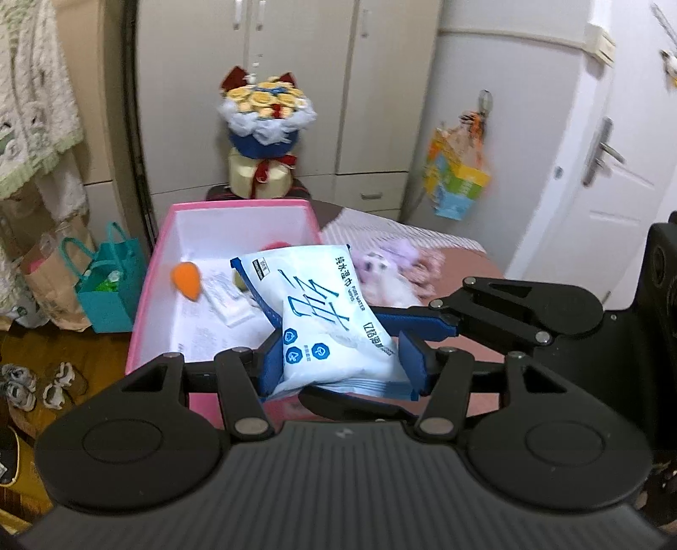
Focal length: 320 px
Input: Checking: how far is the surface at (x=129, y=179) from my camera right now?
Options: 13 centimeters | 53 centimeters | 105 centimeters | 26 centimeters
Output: 105 centimeters
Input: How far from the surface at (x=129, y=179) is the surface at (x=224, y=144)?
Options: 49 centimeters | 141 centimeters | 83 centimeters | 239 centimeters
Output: 49 centimeters
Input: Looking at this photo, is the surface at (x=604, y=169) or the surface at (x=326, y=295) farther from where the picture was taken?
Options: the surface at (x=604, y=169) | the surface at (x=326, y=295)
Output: the surface at (x=604, y=169)
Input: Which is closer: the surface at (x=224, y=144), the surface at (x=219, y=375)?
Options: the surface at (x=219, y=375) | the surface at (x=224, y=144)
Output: the surface at (x=219, y=375)
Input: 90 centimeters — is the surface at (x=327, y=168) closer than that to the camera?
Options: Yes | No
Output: No
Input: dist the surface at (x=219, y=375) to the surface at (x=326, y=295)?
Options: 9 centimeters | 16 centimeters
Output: 9 centimeters
